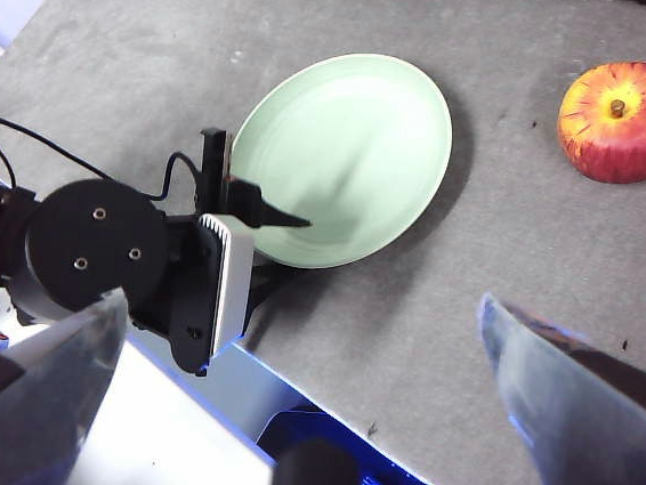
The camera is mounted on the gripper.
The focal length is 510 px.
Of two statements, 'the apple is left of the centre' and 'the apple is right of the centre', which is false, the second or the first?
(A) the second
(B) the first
B
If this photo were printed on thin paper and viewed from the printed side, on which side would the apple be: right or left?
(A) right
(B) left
A
